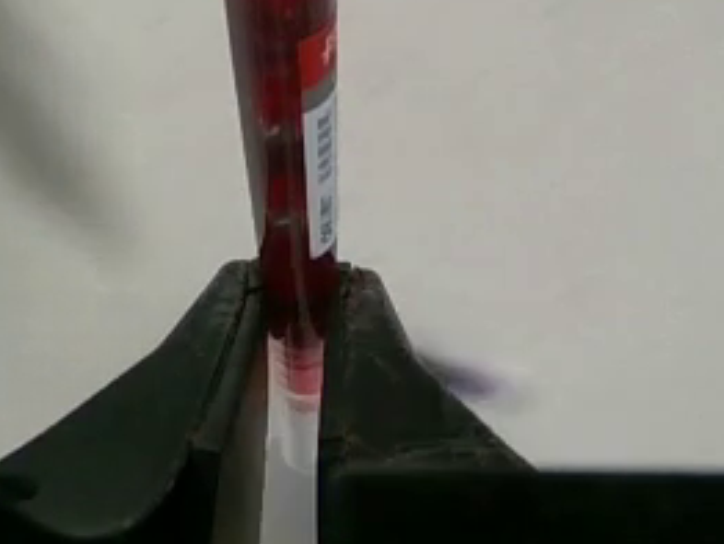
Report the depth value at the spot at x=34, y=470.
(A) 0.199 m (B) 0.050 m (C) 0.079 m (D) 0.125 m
(C) 0.079 m
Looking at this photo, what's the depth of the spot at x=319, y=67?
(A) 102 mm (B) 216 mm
(A) 102 mm
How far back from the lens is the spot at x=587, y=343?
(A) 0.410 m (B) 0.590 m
(A) 0.410 m
